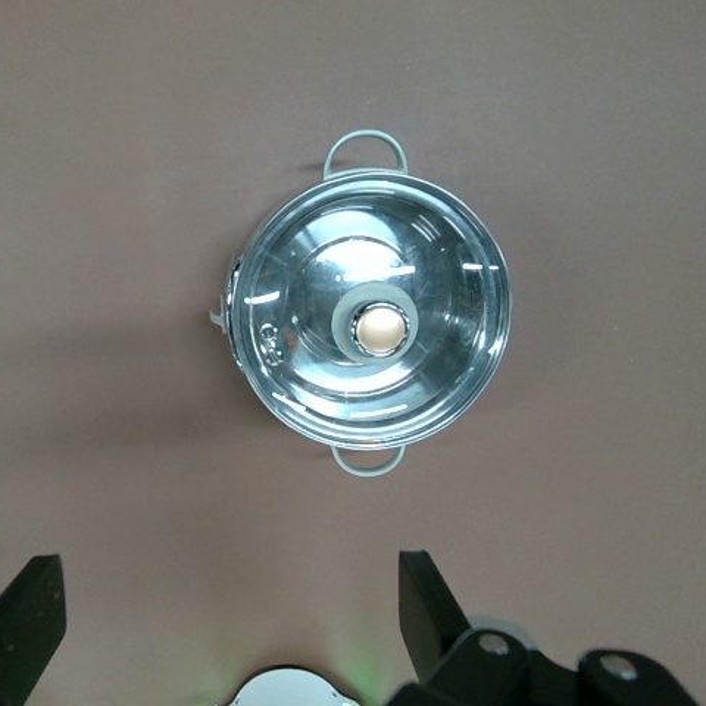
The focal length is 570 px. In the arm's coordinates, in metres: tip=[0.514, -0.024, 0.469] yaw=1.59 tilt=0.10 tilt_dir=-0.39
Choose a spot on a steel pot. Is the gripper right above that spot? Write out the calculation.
Steel pot: at (365, 312)
Where the gripper would land: (269, 340)
Gap right in the image: about 0.078 m
Gap up in the image: about 0.033 m
Image right, in the arm's axes = (cos(yaw), sin(yaw)) = (cos(1.59), sin(1.59)) = (-0.019, 1.000)
Image up, in the arm's axes = (-sin(yaw), cos(yaw)) = (-1.000, -0.019)
Move = gap right * image right + gap up * image up = 0.078 * (-0.019, 1.000) + 0.033 * (-1.000, -0.019) = (-0.034, 0.077) m
New position = tip + move = (0.514, -0.024) + (-0.034, 0.077) = (0.480, 0.053) m
Length of the move = sqrt((-0.034)^2 + 0.077^2) = 0.084 m
Lined up (within 0.02 m)? 0.084 >= 0.02, so no
